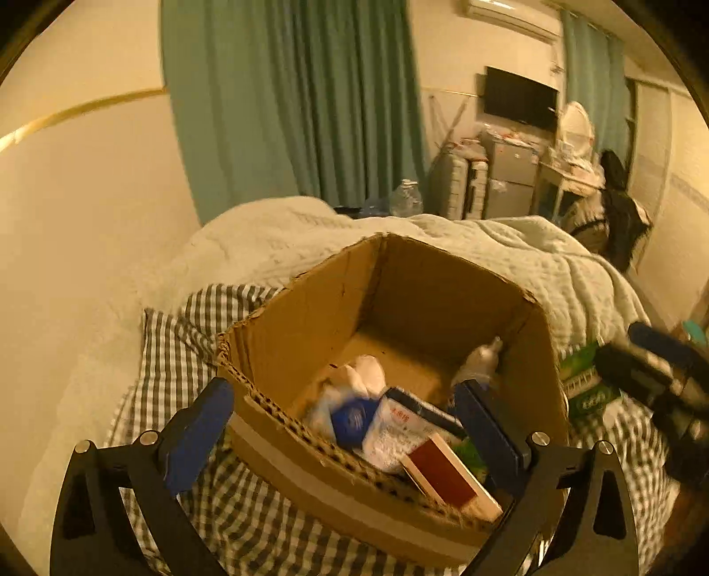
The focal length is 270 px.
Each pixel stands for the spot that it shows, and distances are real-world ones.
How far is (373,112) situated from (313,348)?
201.4 centimetres

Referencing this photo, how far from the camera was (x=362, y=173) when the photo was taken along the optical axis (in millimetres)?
1993

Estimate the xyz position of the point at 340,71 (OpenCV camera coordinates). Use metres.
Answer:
(-0.042, -1.649, 1.427)

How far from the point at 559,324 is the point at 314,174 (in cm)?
202.3

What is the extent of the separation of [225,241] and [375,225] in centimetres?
40.1

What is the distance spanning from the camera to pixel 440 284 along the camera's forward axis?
314mm

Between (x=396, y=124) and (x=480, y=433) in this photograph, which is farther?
(x=396, y=124)

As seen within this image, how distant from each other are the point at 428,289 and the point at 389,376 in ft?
0.392

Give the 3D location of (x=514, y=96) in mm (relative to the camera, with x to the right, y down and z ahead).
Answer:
(1323, -1630, 1372)

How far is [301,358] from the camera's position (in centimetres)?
28.1

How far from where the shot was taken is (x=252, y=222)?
703mm

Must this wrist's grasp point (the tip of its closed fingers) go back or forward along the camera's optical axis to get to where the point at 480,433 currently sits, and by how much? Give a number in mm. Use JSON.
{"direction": "back", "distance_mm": 45}

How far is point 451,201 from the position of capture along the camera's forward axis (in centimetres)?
174.5

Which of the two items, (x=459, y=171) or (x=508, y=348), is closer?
(x=508, y=348)

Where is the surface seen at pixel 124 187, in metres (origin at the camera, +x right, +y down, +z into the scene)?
(-0.599, -0.313, 0.506)

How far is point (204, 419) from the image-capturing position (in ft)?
0.269

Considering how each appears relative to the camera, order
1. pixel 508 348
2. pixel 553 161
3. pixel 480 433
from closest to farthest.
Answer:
pixel 480 433, pixel 508 348, pixel 553 161

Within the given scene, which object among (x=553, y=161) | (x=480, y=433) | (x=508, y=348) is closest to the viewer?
(x=480, y=433)

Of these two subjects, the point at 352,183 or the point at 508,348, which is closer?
the point at 508,348

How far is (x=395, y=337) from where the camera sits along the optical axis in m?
0.378

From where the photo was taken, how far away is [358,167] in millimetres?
1952

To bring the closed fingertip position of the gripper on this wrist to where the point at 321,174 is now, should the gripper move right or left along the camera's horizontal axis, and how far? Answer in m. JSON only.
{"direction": "left", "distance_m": 0.195}

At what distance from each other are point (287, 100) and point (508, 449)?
7.076ft

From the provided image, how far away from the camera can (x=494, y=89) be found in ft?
4.566

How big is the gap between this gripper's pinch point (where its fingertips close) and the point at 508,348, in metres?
0.253

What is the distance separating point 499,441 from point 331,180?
217.0cm

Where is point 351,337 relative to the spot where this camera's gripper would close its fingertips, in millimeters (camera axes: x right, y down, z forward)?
(7, 12, 240)
